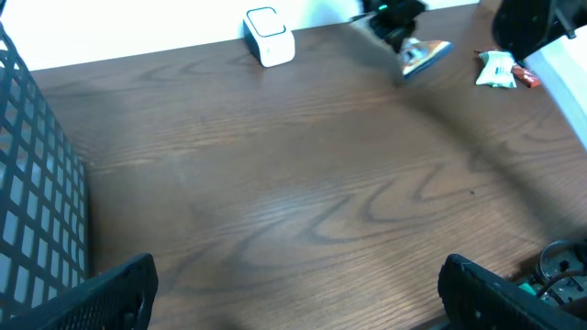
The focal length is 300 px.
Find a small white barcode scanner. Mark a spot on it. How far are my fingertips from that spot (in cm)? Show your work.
Where the fingertips would meet: pixel (293, 270), depth ≈ 9.5 cm
Small white barcode scanner: pixel (268, 35), depth ≈ 65.0 cm
Forward = object depth - fingertip depth = 65.0 - 9.5 = 55.5 cm
Right of the fingertips ≈ -6.1 cm
Down from the fingertips ≈ -31.8 cm
Distance = √(forward² + right² + down²) = √(55.5² + (-6.1)² + (-31.8)²) = 64.3 cm
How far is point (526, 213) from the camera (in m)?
0.48
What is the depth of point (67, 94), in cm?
58.5
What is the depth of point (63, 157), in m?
0.36
